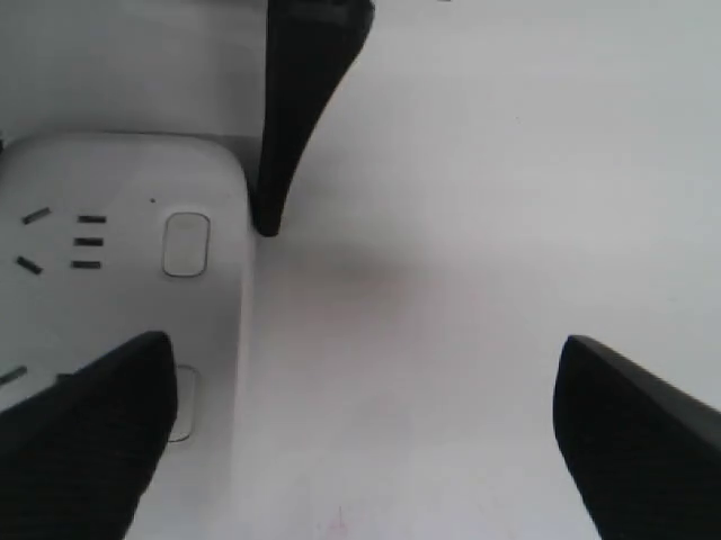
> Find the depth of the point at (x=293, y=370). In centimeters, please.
17.3 centimeters
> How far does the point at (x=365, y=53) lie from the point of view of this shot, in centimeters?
19.8 centimeters
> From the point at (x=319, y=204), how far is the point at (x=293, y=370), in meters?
0.055 meters
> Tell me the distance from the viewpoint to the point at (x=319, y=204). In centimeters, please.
18.5 centimeters
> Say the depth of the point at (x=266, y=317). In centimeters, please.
17.5 centimeters
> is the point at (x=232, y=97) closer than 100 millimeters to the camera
no
